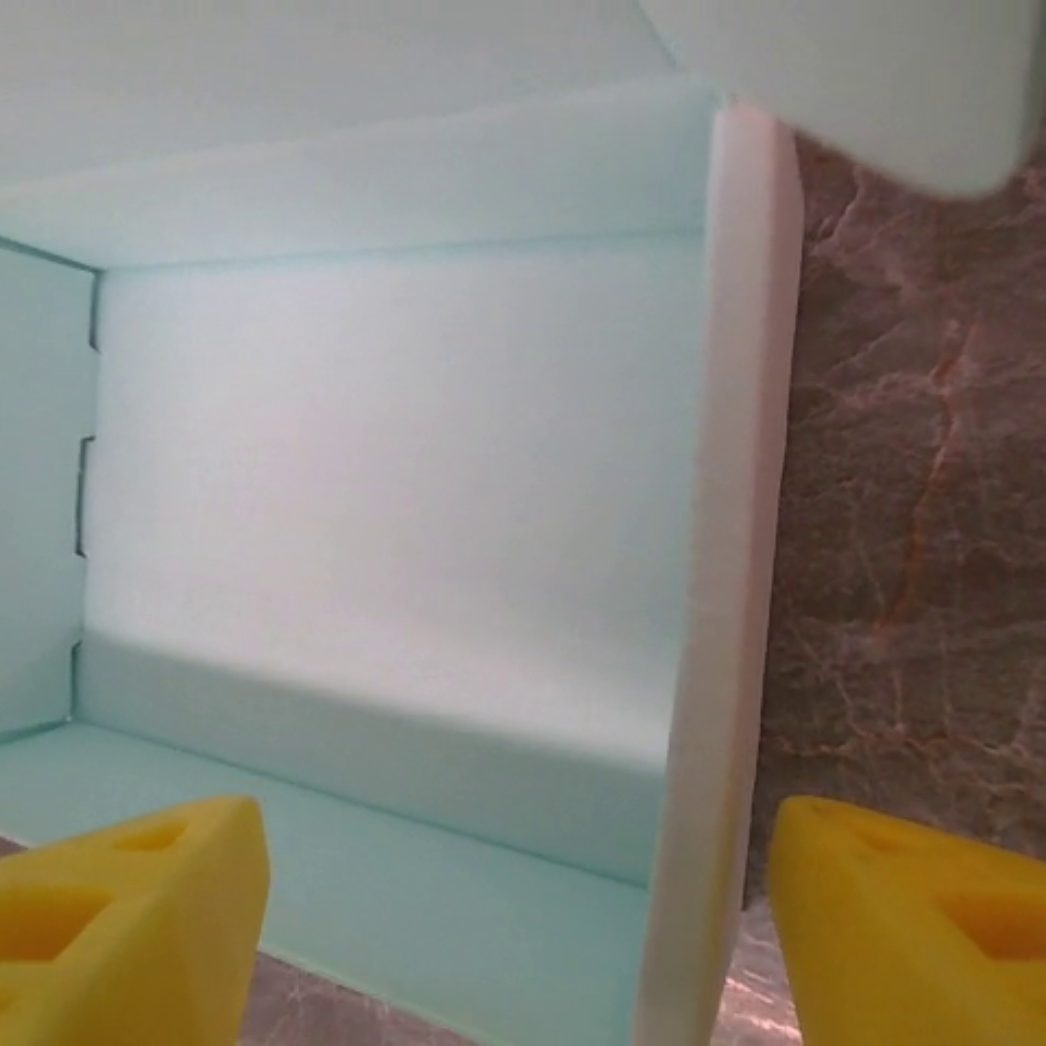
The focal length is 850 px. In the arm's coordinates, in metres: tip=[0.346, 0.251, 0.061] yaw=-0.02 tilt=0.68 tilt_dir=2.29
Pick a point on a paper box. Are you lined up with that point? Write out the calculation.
Paper box: pixel (330, 365)
Where the gripper would land if it went straight down: (648, 755)
Offset right in the picture ≈ -0.058 m
Offset up in the picture ≈ 0.065 m
Picture right, in the arm's axes = (cos(yaw), sin(yaw)) = (cos(-0.02), sin(-0.02)) = (1.000, -0.020)
Picture up, in the arm's axes = (-sin(yaw), cos(yaw)) = (0.020, 1.000)
Move = offset right × picture right + offset up × picture up = -0.058 × (1.000, -0.020) + 0.065 × (0.020, 1.000) = (-0.057, 0.066) m
Target = tip + move = (0.346, 0.251) + (-0.057, 0.066) = (0.289, 0.317) m
Length of the move = √((-0.057)² + 0.066²) = 0.087 m
Lined up (within 0.02 m)? 0.087 ≥ 0.02, so no
